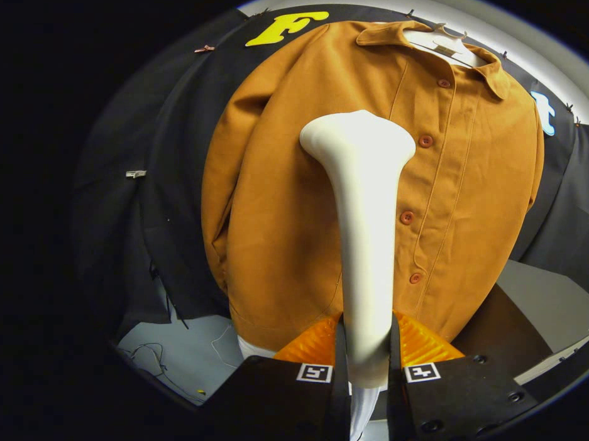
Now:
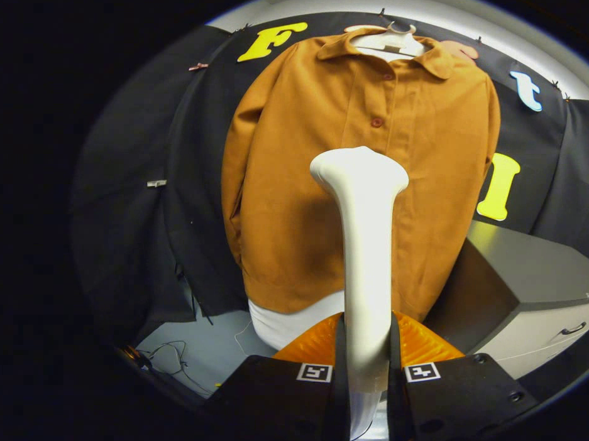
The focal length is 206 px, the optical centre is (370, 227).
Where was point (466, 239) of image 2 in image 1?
[494, 285]
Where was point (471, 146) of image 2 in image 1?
[519, 181]
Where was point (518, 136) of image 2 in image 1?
hidden
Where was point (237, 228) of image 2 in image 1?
[220, 255]
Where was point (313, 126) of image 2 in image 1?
hidden
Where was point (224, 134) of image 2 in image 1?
[213, 123]
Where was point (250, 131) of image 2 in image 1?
[249, 123]
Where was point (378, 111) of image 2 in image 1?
[429, 126]
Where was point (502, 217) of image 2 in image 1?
hidden
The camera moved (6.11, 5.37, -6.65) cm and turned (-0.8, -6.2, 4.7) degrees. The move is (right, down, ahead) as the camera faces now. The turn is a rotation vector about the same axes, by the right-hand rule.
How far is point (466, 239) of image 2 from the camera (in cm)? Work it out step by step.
Match in image 1: (494, 285)
Lens distortion: too large to triangulate
Estimated depth ≈ 29.2 cm
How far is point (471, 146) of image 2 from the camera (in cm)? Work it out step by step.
Match in image 1: (519, 181)
Lens distortion: too large to triangulate
Estimated depth ≈ 25.9 cm
